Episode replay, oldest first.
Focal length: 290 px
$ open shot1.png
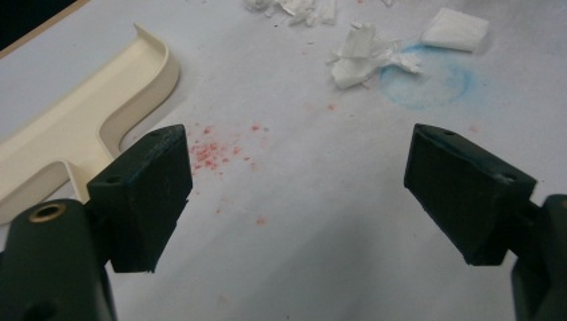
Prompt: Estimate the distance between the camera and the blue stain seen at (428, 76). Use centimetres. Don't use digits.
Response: Sixteen centimetres.

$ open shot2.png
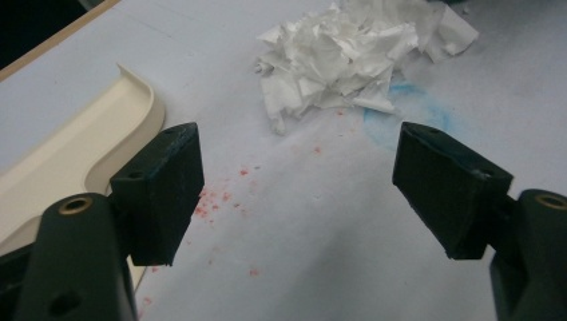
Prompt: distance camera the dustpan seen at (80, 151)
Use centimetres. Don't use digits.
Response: Twenty-two centimetres.

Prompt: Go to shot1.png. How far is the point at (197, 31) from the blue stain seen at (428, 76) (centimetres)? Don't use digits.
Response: Nineteen centimetres.

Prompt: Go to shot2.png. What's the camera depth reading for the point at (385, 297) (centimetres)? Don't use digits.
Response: Twelve centimetres.

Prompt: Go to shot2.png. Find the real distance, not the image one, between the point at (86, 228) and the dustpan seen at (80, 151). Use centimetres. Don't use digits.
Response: Nineteen centimetres.

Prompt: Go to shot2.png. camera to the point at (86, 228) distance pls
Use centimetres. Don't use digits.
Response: Six centimetres.

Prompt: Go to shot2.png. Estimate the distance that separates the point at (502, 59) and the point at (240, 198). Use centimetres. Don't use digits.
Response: Seventeen centimetres.

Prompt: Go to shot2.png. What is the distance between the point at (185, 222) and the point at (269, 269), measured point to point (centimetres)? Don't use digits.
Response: Six centimetres.

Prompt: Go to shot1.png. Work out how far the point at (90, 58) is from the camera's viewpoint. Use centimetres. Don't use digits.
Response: Twenty-seven centimetres.

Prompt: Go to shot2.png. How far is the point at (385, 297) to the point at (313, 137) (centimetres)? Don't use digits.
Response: Nine centimetres.

